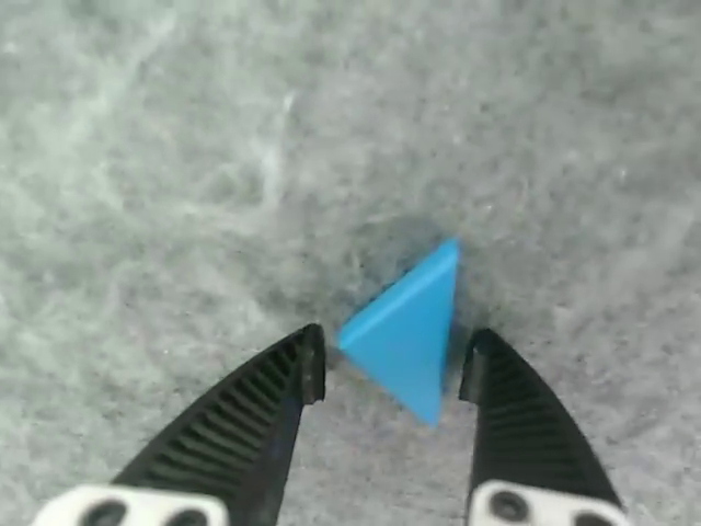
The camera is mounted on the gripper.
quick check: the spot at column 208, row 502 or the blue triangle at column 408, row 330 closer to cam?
the spot at column 208, row 502
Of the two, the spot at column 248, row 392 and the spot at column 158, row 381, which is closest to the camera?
the spot at column 248, row 392
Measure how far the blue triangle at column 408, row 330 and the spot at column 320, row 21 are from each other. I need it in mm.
66 mm
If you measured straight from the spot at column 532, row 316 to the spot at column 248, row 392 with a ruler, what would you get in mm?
68 mm
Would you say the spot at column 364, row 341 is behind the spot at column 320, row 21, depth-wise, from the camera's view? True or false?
true
